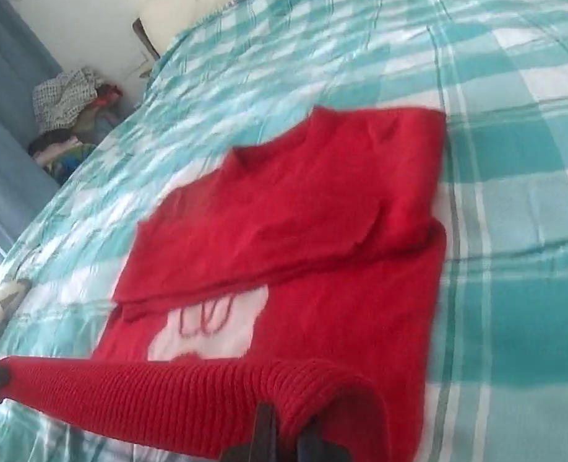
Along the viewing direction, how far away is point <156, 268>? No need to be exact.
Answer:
41 centimetres
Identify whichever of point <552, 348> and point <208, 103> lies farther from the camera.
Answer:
point <208, 103>
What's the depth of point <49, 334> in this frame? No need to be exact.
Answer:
48 centimetres
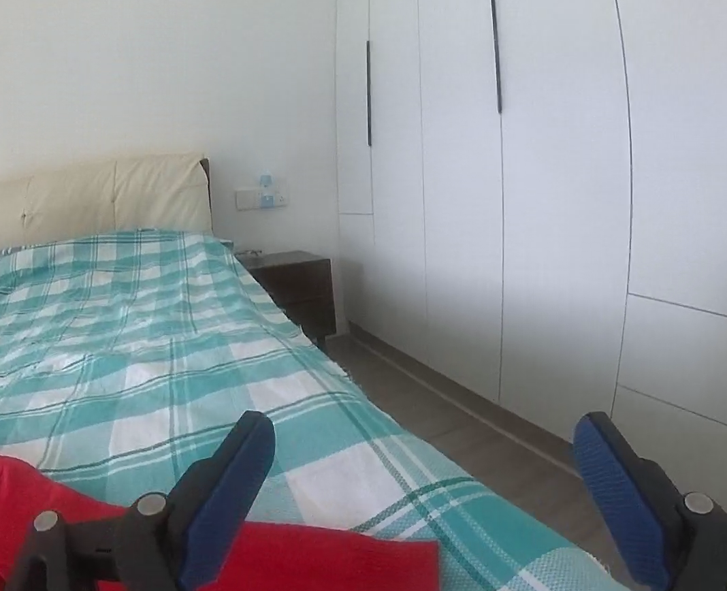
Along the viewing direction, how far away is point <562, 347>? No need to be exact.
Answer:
95 centimetres
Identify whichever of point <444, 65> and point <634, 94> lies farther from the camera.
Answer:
point <444, 65>
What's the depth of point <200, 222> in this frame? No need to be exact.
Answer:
165 centimetres
